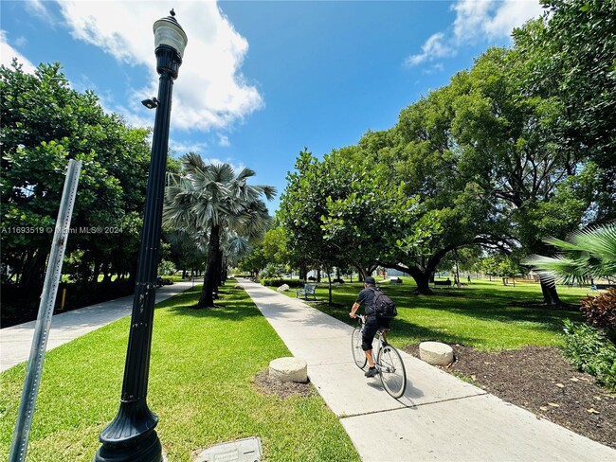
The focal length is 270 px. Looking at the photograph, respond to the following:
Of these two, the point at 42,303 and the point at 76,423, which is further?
the point at 76,423

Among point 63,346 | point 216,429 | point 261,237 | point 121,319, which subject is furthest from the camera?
point 261,237

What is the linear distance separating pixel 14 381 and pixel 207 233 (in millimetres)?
13784

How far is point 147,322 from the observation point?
241 cm

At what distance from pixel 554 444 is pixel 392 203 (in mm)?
7238

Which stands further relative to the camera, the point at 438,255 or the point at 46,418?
the point at 438,255

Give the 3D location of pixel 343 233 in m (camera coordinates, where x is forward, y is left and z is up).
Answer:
(9.32, -1.24, -0.08)

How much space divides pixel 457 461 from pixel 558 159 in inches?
666

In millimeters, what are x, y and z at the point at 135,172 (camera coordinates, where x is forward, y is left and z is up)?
(14609, 9408, 3188)

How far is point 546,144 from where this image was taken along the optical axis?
37.4 feet

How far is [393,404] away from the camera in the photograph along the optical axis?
12.9 ft

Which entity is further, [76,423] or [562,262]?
[562,262]

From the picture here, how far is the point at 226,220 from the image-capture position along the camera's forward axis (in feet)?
45.4

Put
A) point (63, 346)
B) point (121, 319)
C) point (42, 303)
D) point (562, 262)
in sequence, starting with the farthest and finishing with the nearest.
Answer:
point (121, 319) > point (63, 346) > point (562, 262) > point (42, 303)

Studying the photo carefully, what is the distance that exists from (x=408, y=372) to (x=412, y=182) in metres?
13.3

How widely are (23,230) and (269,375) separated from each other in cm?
1101

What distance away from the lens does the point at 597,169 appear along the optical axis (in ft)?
30.3

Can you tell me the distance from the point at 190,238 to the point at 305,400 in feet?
73.0

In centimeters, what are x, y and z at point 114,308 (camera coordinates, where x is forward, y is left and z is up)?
(1359, 986, -393)

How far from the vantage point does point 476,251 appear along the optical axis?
24.5 meters

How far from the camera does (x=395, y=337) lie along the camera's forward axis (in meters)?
7.80

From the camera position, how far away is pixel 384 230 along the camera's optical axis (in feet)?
29.7

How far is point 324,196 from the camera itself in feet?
34.9
